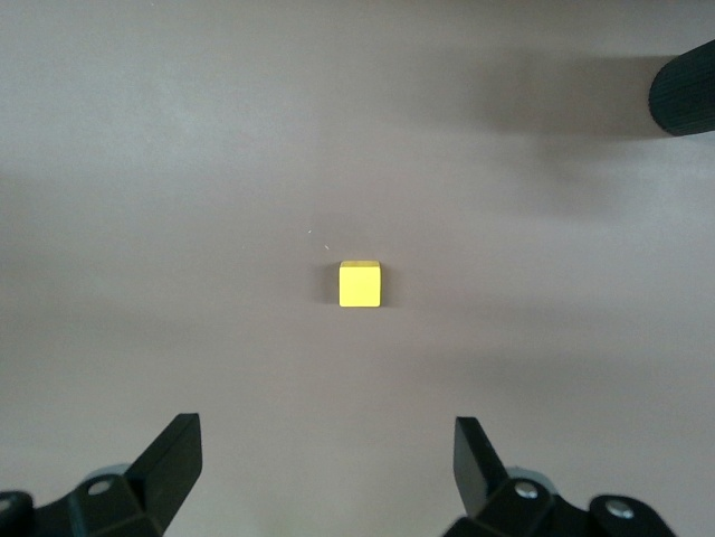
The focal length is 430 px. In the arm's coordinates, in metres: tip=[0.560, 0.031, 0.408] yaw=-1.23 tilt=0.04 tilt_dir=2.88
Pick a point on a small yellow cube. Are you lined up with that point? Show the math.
Small yellow cube: pixel (359, 274)
Going straight down, the gripper lands at: (354, 276)
Offset right in the image ≈ 0.005 m
Offset up in the image ≈ 0.002 m
Image right, in the arm's axes = (cos(yaw), sin(yaw)) = (cos(-1.23), sin(-1.23)) = (0.334, -0.942)
Image up, in the arm's axes = (-sin(yaw), cos(yaw)) = (0.942, 0.334)
Move = offset right × image right + offset up × image up = 0.005 × (0.334, -0.942) + 0.002 × (0.942, 0.334) = (0.004, -0.004) m
New position = tip + move = (0.560, 0.031) + (0.004, -0.004) = (0.564, 0.027) m
Distance to move = √(0.004² + (-0.004)²) = 0.006 m
Lined up (within 0.02 m)? 0.006 < 0.02, so yes
